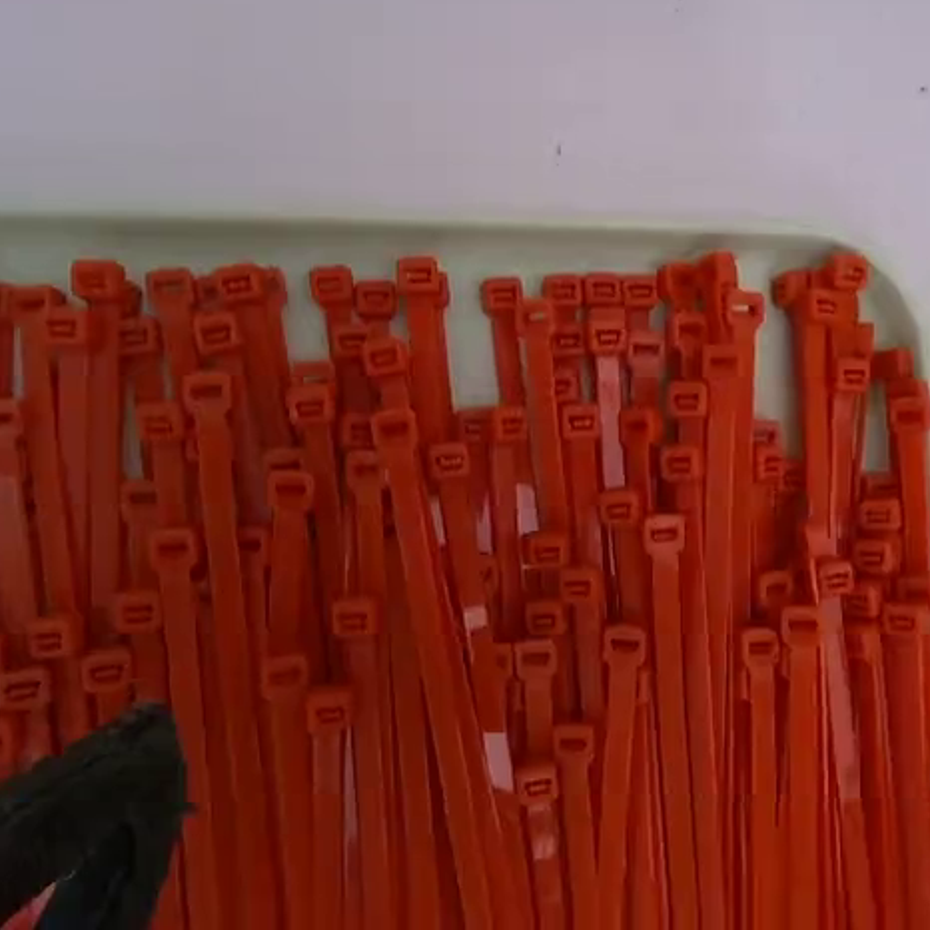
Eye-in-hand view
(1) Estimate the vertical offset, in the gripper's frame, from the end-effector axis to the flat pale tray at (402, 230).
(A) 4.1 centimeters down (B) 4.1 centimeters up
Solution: (B)
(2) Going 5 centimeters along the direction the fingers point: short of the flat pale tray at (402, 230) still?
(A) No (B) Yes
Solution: (B)
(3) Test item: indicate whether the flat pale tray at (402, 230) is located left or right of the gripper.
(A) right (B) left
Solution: (B)
